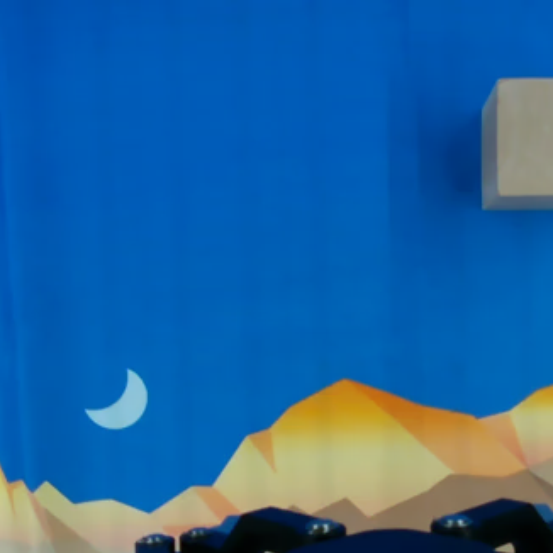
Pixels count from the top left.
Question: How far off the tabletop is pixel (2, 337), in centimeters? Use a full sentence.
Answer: Pixel (2, 337) is 0.0 cm above the tabletop.

